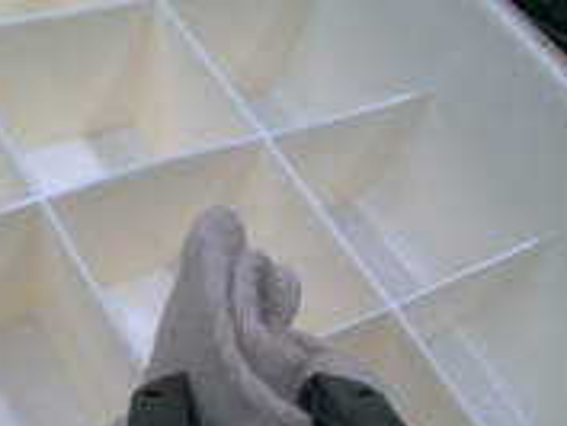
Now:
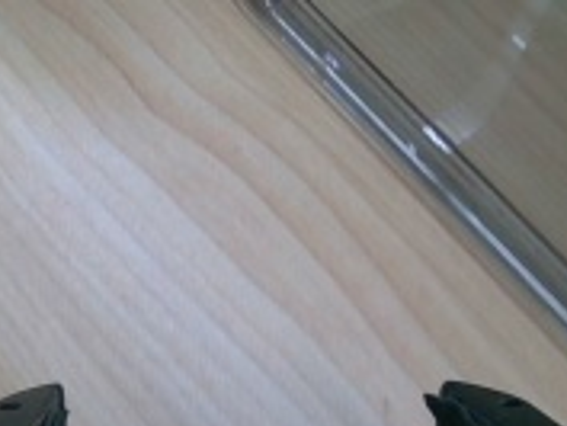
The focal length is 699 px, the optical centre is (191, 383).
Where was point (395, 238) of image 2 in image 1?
out of view
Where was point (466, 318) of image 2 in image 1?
out of view
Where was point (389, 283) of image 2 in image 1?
out of view
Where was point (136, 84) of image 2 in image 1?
out of view
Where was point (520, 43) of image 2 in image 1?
out of view
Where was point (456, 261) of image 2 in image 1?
out of view
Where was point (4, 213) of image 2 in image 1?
out of view
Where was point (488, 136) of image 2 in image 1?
out of view
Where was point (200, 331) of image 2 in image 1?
out of view
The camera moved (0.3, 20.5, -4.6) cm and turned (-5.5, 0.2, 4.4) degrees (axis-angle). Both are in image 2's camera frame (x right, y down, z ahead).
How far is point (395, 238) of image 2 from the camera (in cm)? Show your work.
Same point in image 1: out of view, so can't triangulate
Estimated depth ~ 18.2 cm
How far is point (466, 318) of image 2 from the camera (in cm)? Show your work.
Same point in image 1: out of view, so can't triangulate
Estimated depth ~ 17.7 cm
